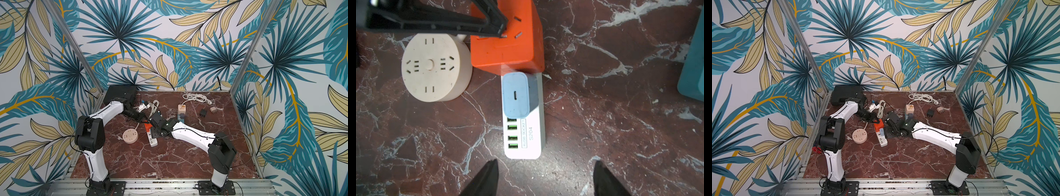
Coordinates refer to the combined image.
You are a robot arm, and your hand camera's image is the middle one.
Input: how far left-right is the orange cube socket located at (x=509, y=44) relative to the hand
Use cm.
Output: Probably 3.1 cm to the left.
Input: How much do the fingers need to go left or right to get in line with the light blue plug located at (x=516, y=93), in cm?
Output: Just about 2.8 cm to the left.
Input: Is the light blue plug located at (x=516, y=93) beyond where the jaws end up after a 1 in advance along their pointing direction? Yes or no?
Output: Yes.
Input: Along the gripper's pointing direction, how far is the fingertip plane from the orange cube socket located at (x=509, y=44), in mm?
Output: Looks like 68 mm.
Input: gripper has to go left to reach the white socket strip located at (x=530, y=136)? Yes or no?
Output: Yes.
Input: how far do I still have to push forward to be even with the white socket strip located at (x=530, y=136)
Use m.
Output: 0.077 m more.
